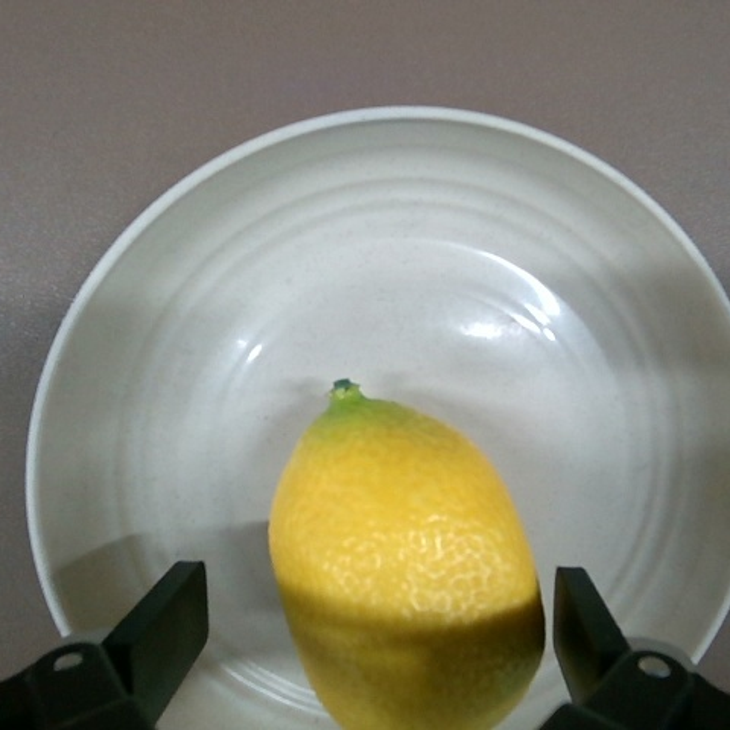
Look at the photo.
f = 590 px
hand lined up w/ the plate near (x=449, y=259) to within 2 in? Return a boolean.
False
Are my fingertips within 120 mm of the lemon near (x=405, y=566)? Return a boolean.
True
